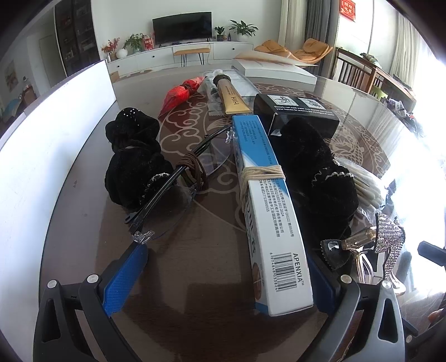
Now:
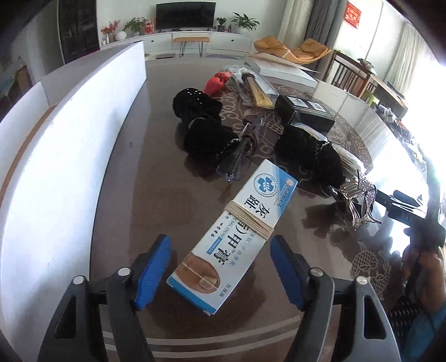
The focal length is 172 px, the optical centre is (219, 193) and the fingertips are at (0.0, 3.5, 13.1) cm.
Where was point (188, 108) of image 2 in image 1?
[117, 135]
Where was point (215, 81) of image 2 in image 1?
[178, 91]
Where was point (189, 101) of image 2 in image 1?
[116, 127]
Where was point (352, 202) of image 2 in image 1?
[363, 255]
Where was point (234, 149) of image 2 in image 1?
[159, 189]
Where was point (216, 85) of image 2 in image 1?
[177, 95]
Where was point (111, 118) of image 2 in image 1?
[59, 155]
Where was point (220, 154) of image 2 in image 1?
[142, 198]
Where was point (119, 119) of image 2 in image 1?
[69, 154]
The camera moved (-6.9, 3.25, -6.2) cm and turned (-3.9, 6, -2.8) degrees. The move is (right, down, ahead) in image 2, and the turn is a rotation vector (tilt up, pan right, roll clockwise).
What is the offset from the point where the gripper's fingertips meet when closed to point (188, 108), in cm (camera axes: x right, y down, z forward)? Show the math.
Match in image 1: (117, 135)
Lens distortion: too large to triangulate
Depth ≈ 18.6 cm
Right of the camera ≈ -3.6 cm
Down from the camera ≈ -10.2 cm
From the fingertips = (right, down, depth) - fingertips = (-3.6, -10.2, 18.6) - (0.0, 3.5, 13.1) = (-3.6, -13.7, 5.5) cm
Between the fingers? no
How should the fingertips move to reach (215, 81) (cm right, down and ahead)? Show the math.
Match in image 1: (178, 91)
Lens distortion: too large to triangulate
Depth ≈ 25.4 cm
Right of the camera ≈ -0.6 cm
Down from the camera ≈ -19.6 cm
From the fingertips = (right, down, depth) - fingertips = (-0.6, -19.6, 25.4) - (0.0, 3.5, 13.1) = (-0.6, -23.1, 12.3) cm
Between the fingers? no
